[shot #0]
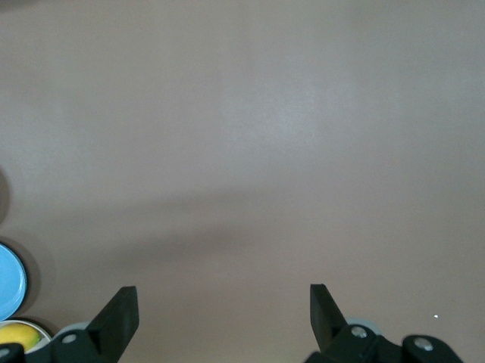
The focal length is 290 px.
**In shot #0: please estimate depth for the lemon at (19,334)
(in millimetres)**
641 millimetres

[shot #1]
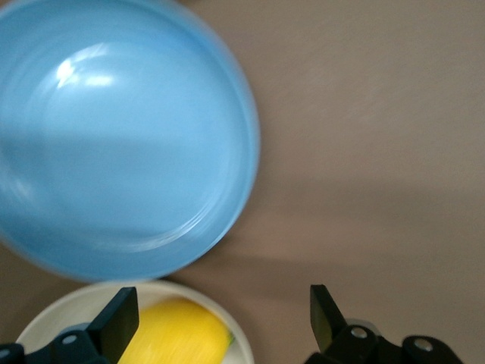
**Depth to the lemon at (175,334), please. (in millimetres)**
202 millimetres

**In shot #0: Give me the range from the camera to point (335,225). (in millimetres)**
641 millimetres

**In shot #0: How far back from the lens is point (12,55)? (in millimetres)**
603 millimetres

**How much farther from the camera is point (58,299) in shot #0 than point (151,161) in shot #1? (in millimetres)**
446 millimetres

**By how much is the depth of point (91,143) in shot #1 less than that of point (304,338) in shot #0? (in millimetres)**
456 millimetres

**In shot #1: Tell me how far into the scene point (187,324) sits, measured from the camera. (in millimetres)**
208 millimetres

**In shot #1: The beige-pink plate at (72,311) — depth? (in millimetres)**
245 millimetres

